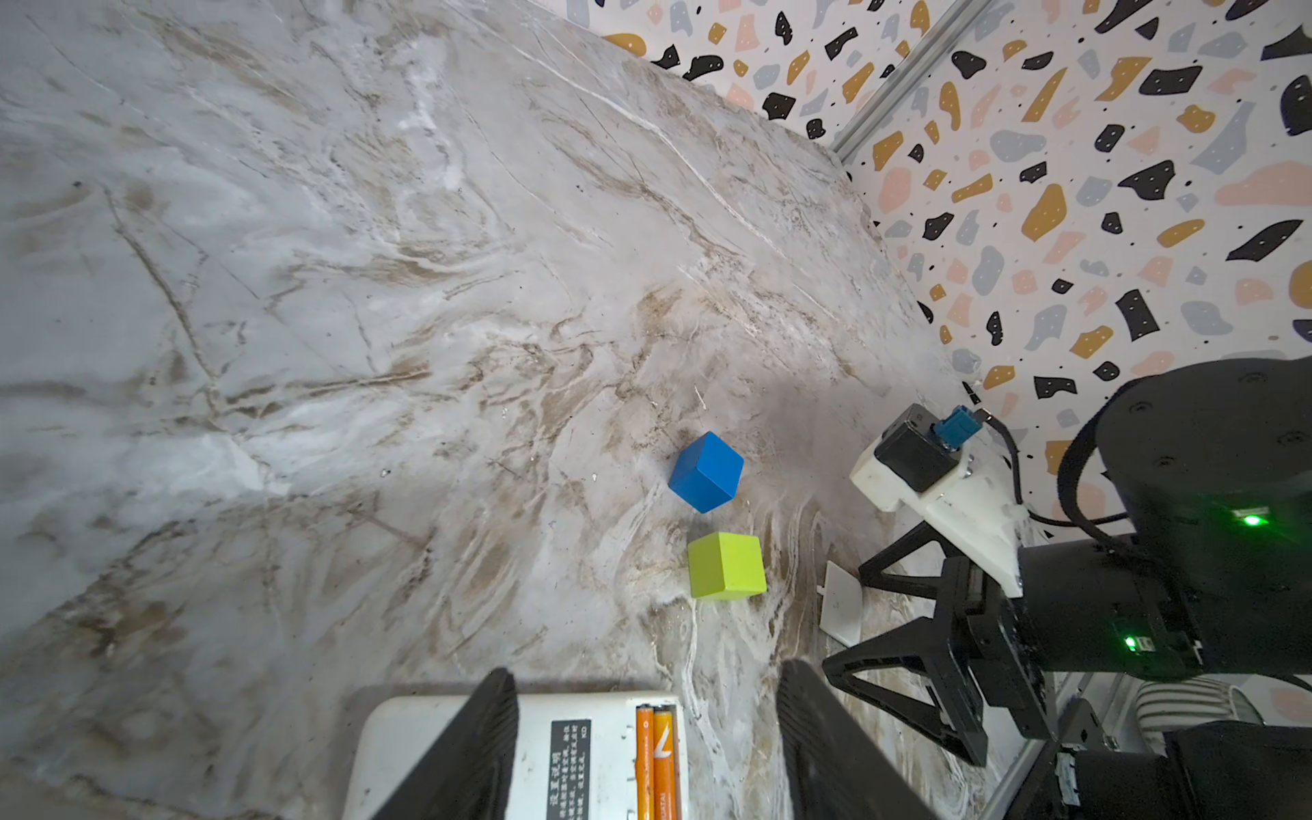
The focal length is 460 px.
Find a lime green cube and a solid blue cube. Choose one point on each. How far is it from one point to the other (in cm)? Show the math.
Lime green cube: at (726, 568), depth ~ 24.6 cm
Solid blue cube: at (708, 471), depth ~ 26.8 cm
Gap in the image plane ~ 4.7 cm
Depth gap = 26.8 - 24.6 = 2.2 cm
Total distance = sqrt(gap in the image plane**2 + depth gap**2) = sqrt(4.7**2 + 2.2**2) = 5.2 cm
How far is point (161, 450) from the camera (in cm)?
16.9
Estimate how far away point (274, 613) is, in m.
0.168
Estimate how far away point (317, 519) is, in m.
0.186
